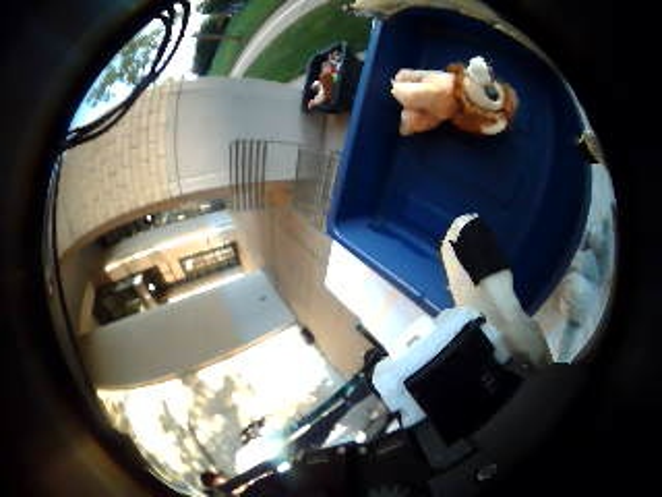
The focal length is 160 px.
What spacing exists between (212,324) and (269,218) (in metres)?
2.726

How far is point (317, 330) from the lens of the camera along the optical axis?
2497 millimetres

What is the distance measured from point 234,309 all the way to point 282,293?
1.256 metres

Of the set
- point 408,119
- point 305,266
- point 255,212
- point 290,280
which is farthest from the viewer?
point 255,212

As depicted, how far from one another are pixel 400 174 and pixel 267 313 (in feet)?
12.386

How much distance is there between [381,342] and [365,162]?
1.239ft

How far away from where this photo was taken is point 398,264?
17.0cm

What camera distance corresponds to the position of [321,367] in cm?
241.5

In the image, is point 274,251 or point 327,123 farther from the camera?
point 274,251

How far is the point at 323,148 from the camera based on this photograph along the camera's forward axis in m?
1.297

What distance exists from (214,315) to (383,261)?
4200mm

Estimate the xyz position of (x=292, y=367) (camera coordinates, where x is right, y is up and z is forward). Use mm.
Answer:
(-681, -2249, 2343)

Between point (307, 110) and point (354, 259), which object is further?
point (307, 110)

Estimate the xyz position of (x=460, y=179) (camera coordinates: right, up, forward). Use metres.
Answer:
(0.159, 0.080, 0.146)

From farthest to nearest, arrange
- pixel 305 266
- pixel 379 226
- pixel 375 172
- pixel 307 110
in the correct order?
pixel 305 266 > pixel 307 110 > pixel 379 226 > pixel 375 172

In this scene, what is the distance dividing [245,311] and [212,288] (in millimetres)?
1323

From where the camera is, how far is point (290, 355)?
2528mm

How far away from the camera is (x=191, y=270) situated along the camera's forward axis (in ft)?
12.782

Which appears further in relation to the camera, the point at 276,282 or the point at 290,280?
the point at 276,282

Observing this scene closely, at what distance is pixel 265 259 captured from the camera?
11.952 feet

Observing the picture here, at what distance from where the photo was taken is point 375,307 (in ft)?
1.026

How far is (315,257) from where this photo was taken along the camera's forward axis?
6.185ft

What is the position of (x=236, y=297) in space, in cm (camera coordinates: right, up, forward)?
(-234.2, -132.7, 345.7)
